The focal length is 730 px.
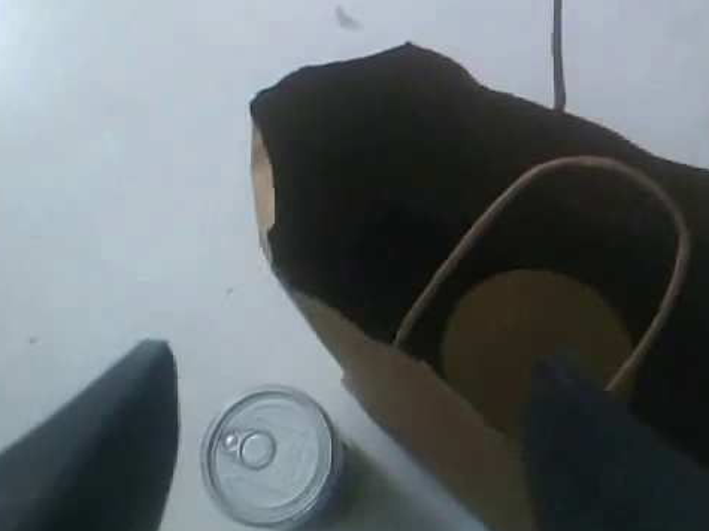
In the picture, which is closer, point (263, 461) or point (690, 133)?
point (263, 461)

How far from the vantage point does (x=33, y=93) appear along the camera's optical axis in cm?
71.1

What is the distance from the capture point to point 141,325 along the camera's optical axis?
586 mm

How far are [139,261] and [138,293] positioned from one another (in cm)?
2.8

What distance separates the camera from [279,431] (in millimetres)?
395

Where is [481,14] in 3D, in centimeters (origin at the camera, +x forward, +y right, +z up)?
(65.2, 11.4, 22.6)

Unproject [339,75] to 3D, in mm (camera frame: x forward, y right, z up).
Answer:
(327, -7, 86)

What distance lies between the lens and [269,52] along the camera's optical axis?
677 millimetres

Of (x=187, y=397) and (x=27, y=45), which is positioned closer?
(x=187, y=397)

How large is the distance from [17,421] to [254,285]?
0.20 metres

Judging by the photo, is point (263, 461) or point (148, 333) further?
point (148, 333)

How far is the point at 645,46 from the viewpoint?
0.61 metres

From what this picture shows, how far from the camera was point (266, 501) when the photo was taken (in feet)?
1.26

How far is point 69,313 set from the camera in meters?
0.60

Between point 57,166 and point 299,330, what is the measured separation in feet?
0.94

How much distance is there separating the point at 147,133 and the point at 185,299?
0.17 metres

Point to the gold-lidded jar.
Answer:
(533, 334)

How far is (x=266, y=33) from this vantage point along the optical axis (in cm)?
68.7
